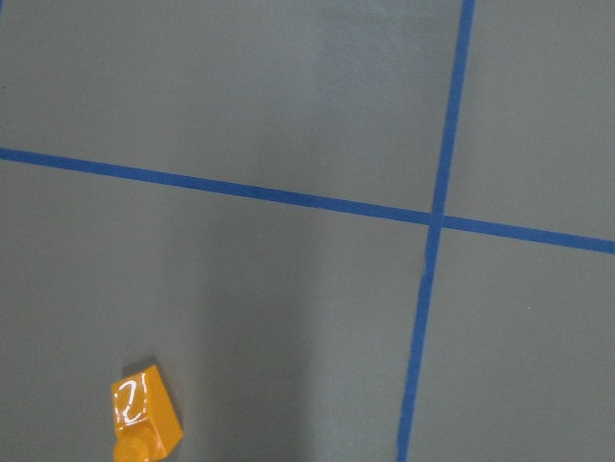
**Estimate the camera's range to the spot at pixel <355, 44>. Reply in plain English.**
The depth of the spot at pixel <355, 44> is 365 millimeters.

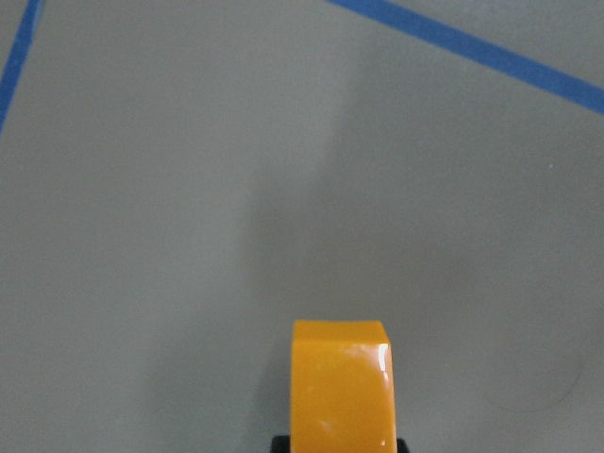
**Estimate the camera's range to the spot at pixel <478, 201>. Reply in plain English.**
The depth of the spot at pixel <478, 201> is 212 millimeters.

